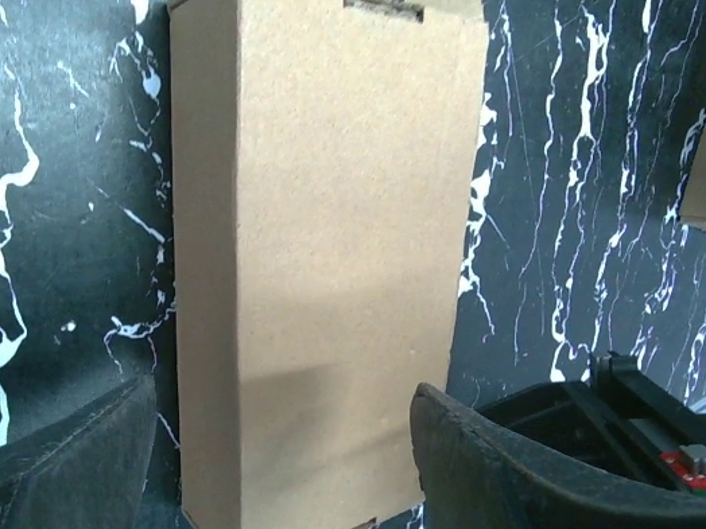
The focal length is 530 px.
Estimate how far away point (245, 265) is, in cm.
14.4
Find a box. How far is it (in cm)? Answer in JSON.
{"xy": [328, 112], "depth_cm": 14.3}
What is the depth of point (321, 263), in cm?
15.7
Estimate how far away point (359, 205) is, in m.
0.16
